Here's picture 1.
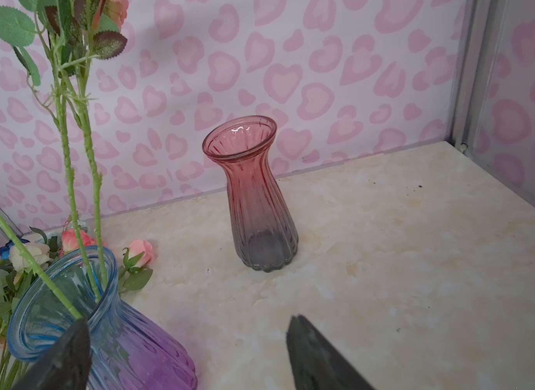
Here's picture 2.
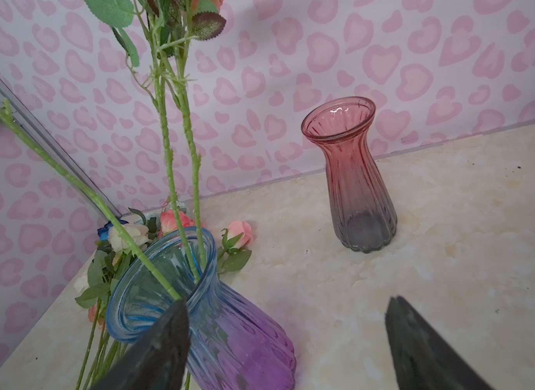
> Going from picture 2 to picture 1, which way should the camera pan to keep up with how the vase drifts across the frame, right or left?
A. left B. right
A. left
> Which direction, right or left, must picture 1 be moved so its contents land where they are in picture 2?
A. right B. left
A. right
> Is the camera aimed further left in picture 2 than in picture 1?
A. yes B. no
A. yes
